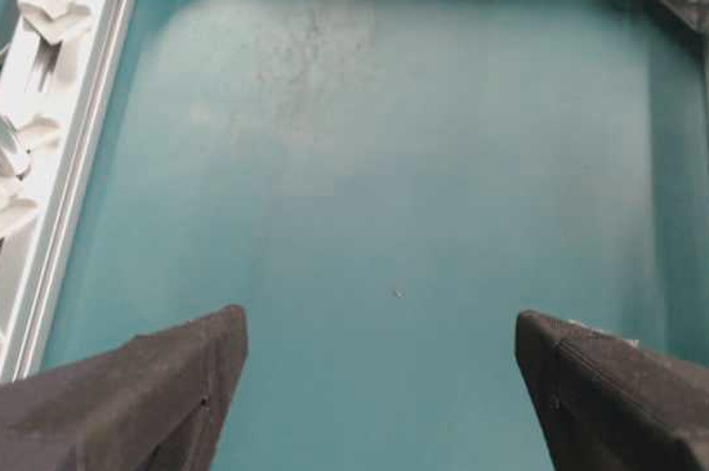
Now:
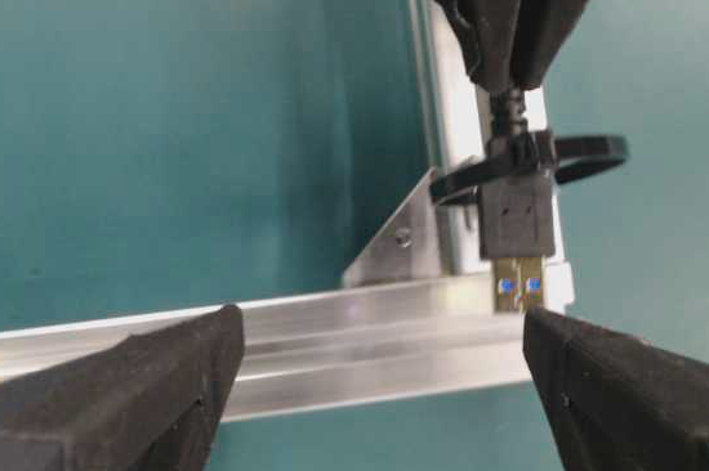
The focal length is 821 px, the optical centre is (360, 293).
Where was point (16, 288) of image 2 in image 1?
out of view
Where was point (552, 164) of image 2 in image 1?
out of view
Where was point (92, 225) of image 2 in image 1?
out of view
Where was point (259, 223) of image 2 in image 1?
out of view
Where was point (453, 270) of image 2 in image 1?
out of view
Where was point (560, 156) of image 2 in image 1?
out of view
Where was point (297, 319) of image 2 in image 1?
out of view
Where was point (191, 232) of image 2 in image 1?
out of view
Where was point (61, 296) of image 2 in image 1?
out of view
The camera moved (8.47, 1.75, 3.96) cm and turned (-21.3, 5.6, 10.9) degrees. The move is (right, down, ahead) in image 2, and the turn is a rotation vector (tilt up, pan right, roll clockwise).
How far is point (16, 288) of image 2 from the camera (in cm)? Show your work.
In image 1: out of view, so can't triangulate
Depth by eye ~ 23.0 cm
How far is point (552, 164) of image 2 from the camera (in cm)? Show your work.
In image 1: out of view, so can't triangulate
Depth by eye ~ 14.5 cm
